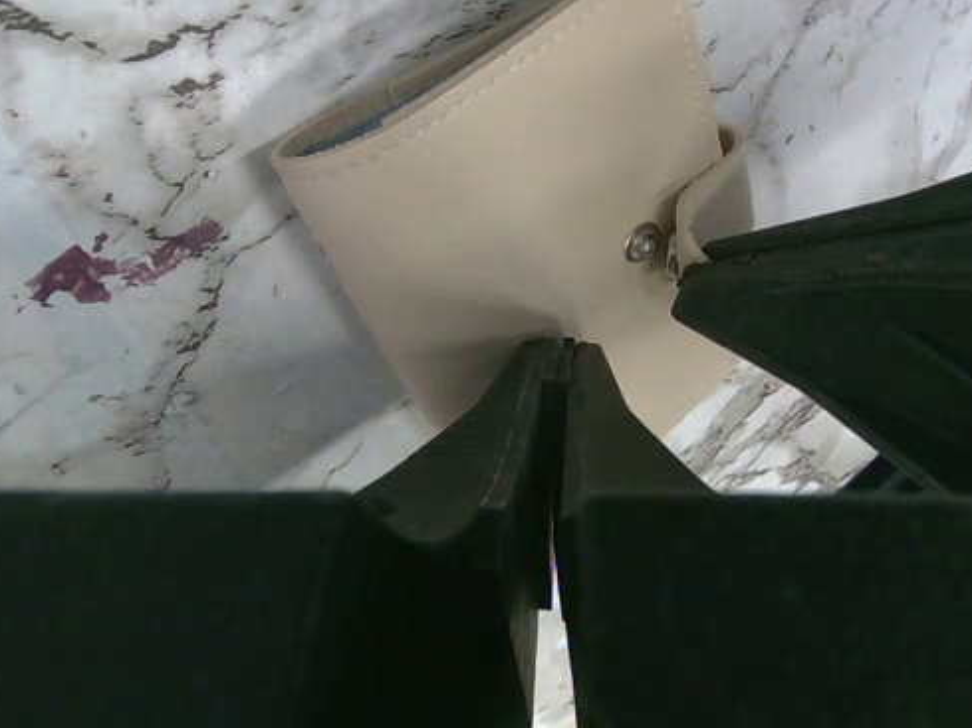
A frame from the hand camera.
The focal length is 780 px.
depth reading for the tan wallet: 12.6 centimetres
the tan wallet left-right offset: 0.5 centimetres to the left
